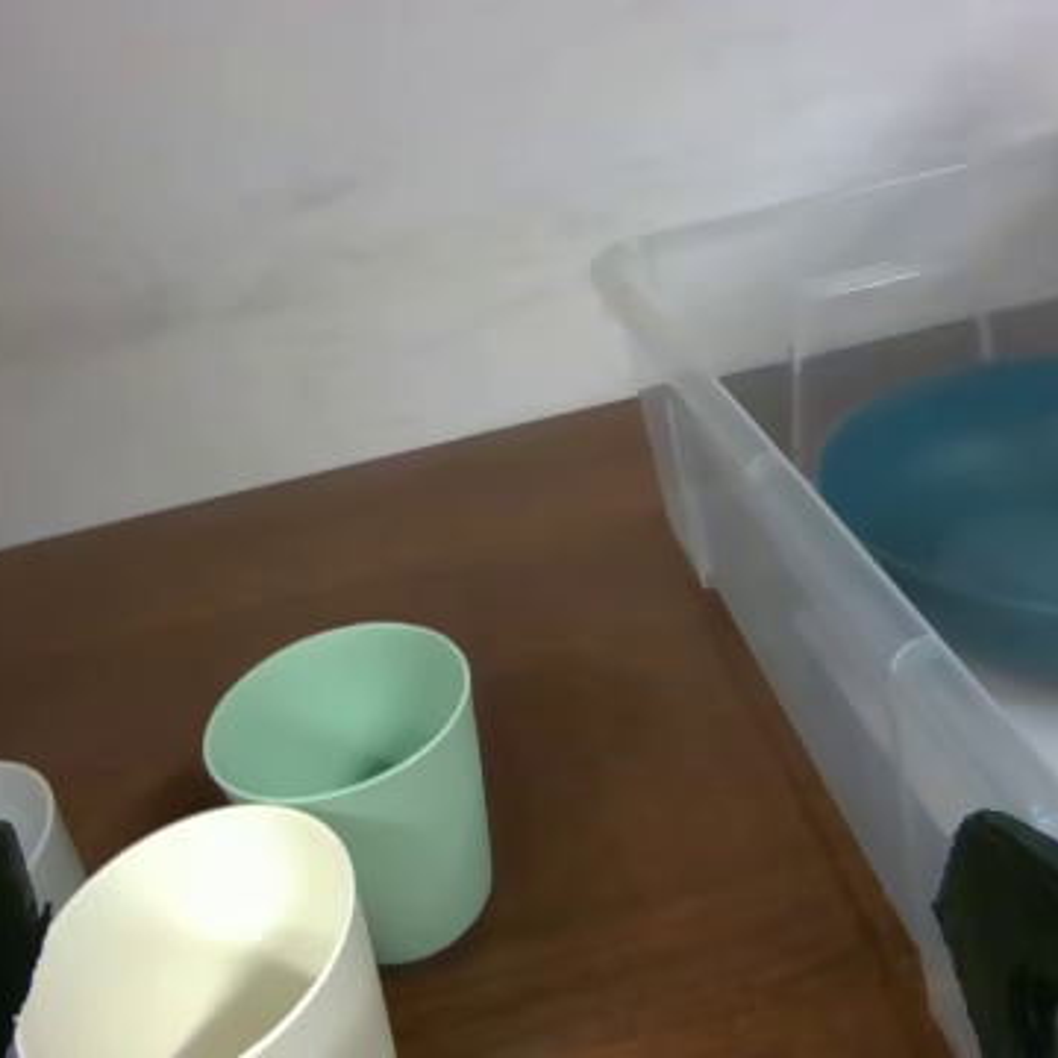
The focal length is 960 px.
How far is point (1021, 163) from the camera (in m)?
0.427
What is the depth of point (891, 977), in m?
0.259
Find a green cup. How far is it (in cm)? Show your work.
Pixel: (342, 724)
Edges: (281, 654), (489, 882)
Apparent size = √((489 − 281)² + (882 − 654)²) = 309 px
True size ≈ 9.7 cm
Distance from the camera = focal length × true size ÷ apparent size = 960 × 9.7 ÷ 309 = 30.1 cm
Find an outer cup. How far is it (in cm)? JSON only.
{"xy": [207, 959], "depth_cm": 25.5}
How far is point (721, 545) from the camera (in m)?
0.387
